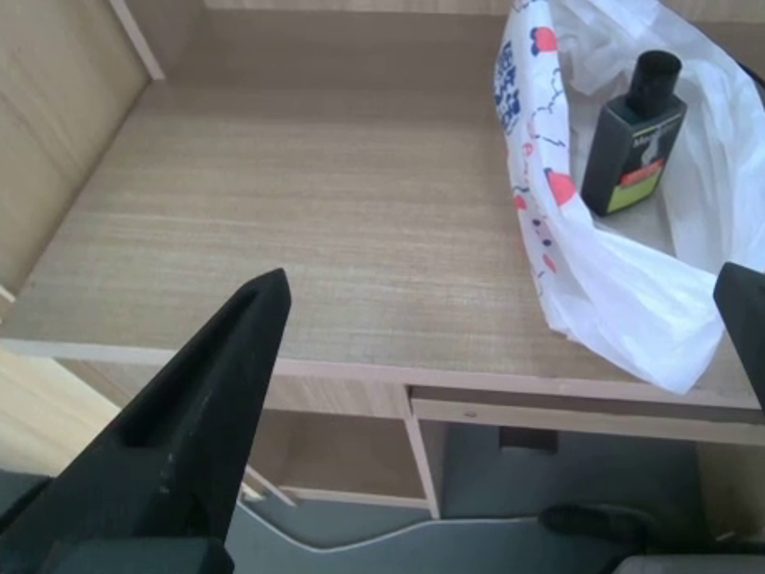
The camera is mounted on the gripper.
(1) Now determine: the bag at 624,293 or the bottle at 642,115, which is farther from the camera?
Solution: The bottle is further away.
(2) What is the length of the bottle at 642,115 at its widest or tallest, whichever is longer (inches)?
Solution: I make the bottle at 642,115 about 4.8 in.
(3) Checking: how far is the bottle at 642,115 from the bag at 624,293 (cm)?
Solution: About 14.4 cm, straight-line.
